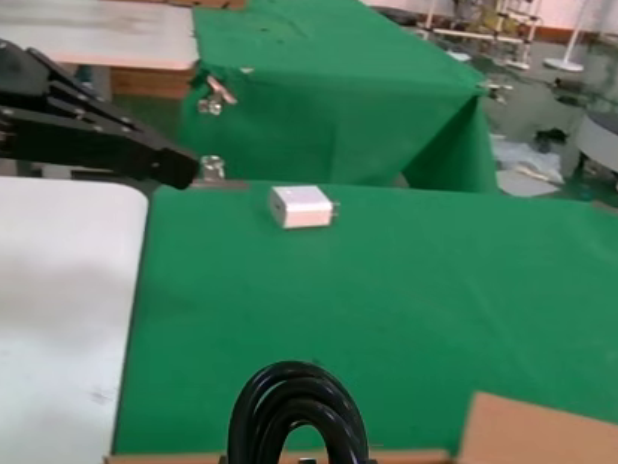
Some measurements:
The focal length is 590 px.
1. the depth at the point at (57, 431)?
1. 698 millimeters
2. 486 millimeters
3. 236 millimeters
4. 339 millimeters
4. 339 millimeters
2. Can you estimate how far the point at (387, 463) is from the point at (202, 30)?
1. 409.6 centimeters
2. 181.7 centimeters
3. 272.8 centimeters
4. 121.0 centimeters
4. 121.0 centimeters
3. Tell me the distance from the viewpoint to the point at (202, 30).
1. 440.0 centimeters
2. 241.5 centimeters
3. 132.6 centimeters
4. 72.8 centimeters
3. 132.6 centimeters
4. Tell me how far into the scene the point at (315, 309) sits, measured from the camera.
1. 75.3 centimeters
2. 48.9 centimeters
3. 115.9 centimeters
2. 48.9 centimeters
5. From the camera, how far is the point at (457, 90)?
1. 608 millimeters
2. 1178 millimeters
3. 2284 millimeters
2. 1178 millimeters
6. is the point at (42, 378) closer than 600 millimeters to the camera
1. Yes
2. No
1. Yes
